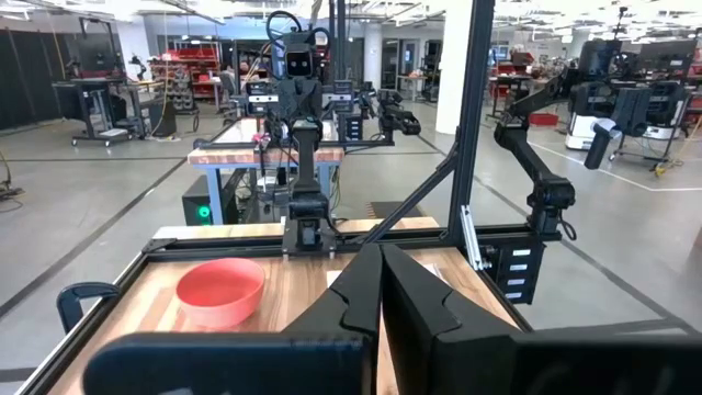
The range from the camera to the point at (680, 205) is 11.3 feet.
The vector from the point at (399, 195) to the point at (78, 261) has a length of 8.5 feet.
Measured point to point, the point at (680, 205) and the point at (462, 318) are 15.2 feet apart.
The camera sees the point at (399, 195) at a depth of 11.2 feet.
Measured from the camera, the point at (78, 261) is 8.1 feet away.
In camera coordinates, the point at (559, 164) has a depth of 15.3 feet.
